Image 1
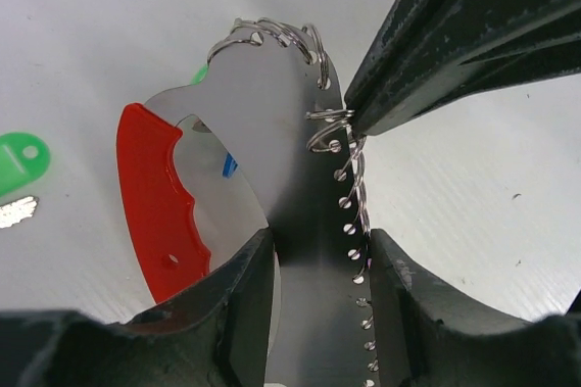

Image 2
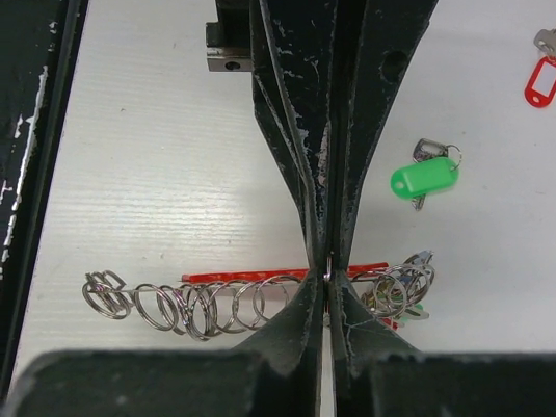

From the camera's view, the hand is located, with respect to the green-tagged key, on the left.
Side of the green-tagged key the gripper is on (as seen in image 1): right
